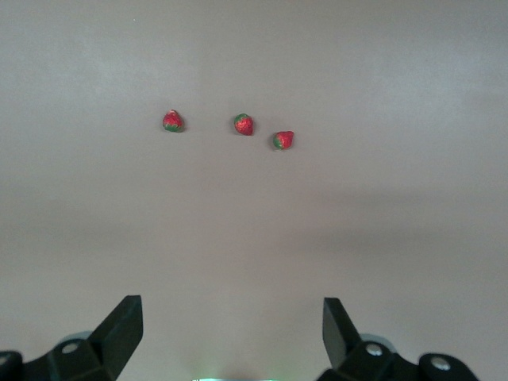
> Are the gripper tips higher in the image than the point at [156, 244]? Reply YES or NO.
NO.
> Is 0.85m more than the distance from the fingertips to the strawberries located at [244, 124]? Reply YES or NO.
YES.
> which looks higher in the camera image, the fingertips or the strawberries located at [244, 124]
The strawberries located at [244, 124].
